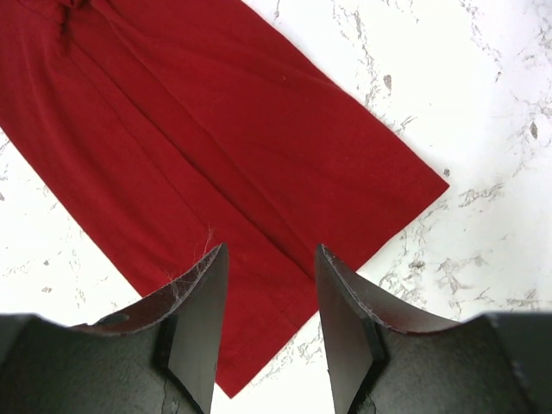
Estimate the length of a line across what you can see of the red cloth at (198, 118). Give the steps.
True size ≈ 25.6 cm
Edges: (85, 229), (282, 37)
Apparent size = √((282 - 85)² + (229 - 37)²) = 275 px
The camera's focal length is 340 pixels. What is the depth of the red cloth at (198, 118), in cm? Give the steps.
Depth = focal length · true size / apparent size = 340 · 25.6 / 275 = 31.7 cm
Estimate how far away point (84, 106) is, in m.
0.32
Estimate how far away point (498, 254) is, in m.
0.28
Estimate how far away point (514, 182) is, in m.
0.28
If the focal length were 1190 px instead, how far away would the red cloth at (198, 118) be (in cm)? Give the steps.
Depth = focal length · true size / apparent size = 1190 · 25.6 / 275 = 110.8 cm
